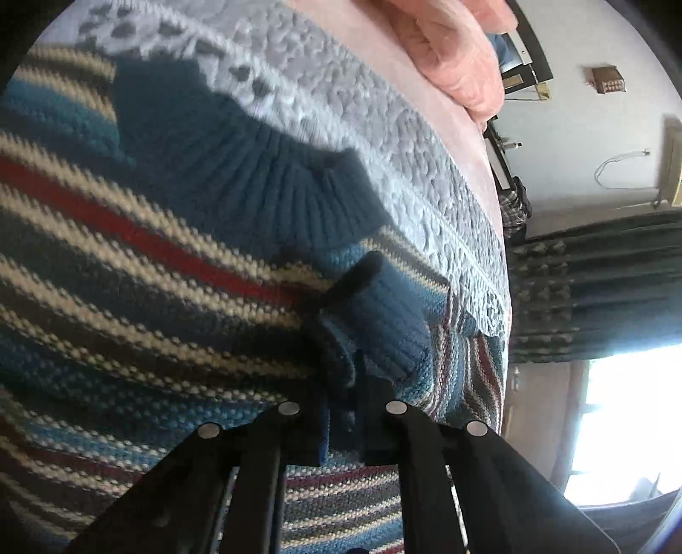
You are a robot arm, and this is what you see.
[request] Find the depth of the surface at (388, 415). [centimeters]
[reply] About 7.6 cm.
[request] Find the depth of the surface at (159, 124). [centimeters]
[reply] About 8.2 cm.
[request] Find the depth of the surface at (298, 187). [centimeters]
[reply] About 13.9 cm.
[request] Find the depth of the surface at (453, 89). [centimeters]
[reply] About 43.3 cm.
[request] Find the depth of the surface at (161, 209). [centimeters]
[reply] About 8.8 cm.
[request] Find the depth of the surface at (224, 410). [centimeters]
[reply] About 9.9 cm.
